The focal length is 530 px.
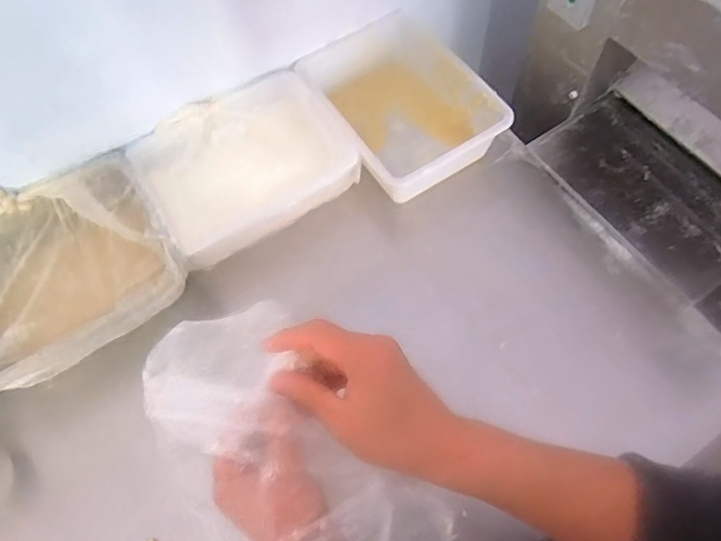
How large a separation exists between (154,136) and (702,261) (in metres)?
0.859

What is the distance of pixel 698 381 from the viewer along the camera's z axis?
0.746m

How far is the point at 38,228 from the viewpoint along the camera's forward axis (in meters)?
0.772

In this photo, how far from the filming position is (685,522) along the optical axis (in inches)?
14.08

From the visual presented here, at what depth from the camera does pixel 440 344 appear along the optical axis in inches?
29.64

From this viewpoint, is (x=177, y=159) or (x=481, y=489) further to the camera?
(x=177, y=159)

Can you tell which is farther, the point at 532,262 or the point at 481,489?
the point at 532,262

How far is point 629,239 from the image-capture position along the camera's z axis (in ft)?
2.695

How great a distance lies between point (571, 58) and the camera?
2.766ft

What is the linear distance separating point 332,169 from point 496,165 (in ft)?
0.918

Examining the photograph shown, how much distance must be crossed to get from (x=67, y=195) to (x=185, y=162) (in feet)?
0.583

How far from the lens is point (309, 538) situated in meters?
0.348

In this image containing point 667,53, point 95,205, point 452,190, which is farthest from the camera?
point 452,190

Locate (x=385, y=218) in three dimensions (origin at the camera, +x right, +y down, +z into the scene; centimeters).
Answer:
(4.0, -8.3, 83.9)

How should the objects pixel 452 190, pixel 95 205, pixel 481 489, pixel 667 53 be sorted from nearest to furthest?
pixel 481 489
pixel 667 53
pixel 95 205
pixel 452 190

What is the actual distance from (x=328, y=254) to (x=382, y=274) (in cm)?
9.3

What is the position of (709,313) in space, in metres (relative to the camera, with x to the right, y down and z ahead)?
(0.558, 0.069, 0.854)

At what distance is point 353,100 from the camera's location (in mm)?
897

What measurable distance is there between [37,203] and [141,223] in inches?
6.55

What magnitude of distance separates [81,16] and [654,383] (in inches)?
38.04

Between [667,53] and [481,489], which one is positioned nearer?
[481,489]

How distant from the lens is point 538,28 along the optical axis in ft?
2.847

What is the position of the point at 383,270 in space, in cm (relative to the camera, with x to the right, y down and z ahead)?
(3.4, -0.1, 79.6)
